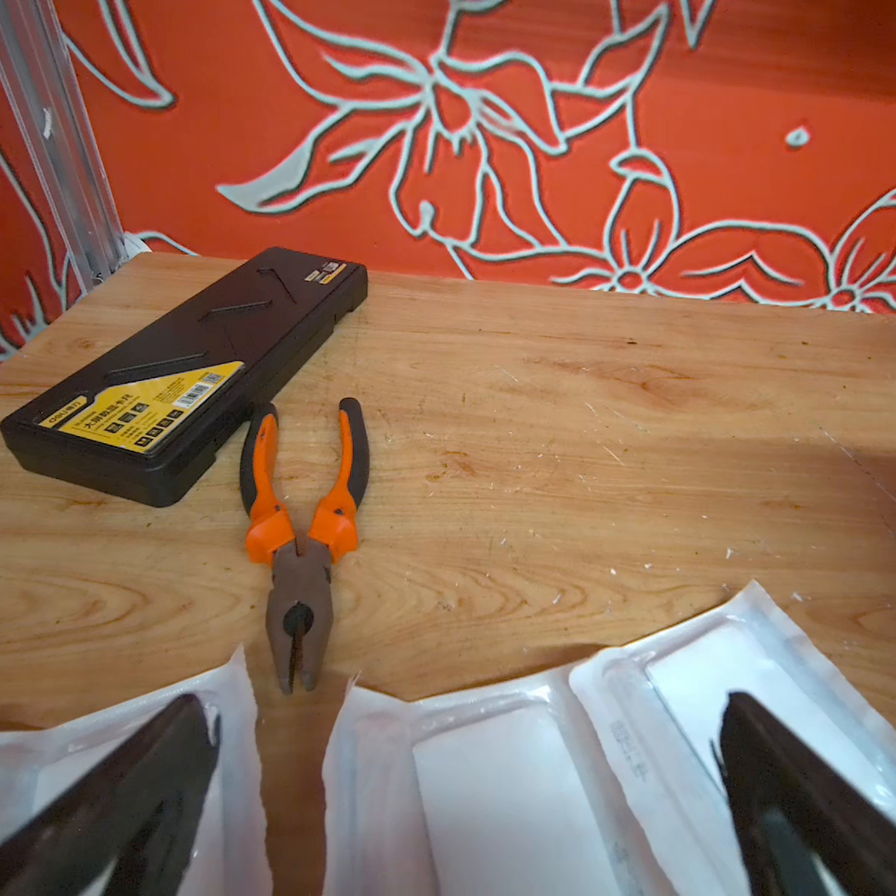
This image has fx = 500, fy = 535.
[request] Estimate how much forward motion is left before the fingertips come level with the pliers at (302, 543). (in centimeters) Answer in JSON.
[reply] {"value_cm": 12.1}
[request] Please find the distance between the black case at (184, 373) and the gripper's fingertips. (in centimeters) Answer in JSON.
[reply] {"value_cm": 25.7}
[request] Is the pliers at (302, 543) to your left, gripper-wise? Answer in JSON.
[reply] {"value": true}
